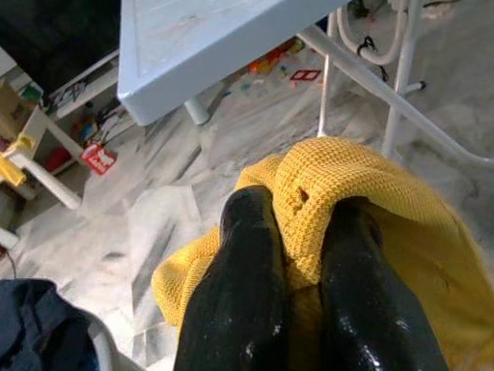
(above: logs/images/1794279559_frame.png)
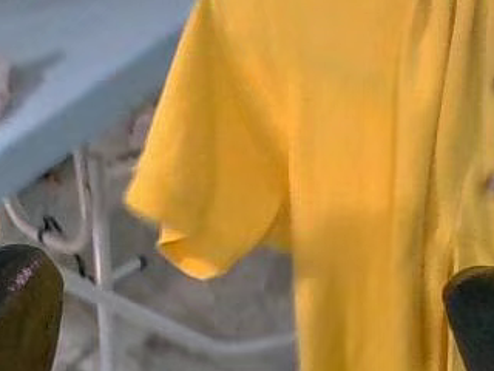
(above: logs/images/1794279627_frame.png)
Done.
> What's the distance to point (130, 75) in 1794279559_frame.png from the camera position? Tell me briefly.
Around 18.8 inches.
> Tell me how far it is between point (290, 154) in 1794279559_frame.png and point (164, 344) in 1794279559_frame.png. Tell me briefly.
Roughly 43.6 inches.
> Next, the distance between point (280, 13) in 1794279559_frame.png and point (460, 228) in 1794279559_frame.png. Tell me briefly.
Roughly 14.8 inches in a straight line.
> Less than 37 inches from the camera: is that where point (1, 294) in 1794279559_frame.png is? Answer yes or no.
yes
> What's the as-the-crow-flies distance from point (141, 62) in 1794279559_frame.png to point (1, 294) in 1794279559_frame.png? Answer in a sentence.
I get 12.6 inches.
